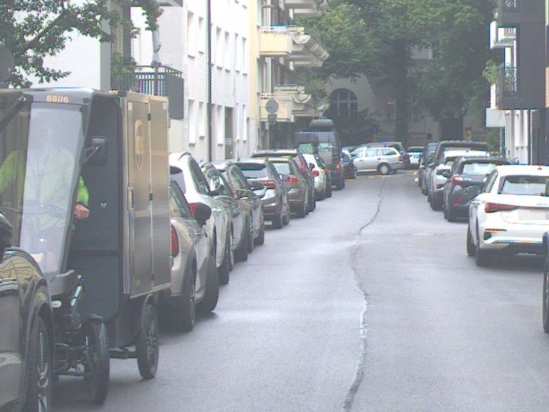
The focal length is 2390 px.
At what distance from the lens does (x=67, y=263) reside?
15.2 metres

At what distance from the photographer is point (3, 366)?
10317 mm

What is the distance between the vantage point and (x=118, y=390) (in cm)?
1494

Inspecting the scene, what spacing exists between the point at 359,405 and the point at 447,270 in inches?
654

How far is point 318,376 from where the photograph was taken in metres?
16.7

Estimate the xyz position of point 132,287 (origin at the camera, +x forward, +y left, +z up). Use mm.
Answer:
(16001, 951, -539)

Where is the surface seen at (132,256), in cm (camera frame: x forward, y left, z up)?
(1598, 95, -33)

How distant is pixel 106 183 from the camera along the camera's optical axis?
627 inches

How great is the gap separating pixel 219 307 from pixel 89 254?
27.3 feet

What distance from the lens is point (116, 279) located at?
16019 mm

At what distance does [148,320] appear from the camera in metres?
16.3

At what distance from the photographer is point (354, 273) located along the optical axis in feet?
100

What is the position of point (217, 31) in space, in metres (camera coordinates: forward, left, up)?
(79.21, 1.89, 5.75)

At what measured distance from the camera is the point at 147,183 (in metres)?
15.9
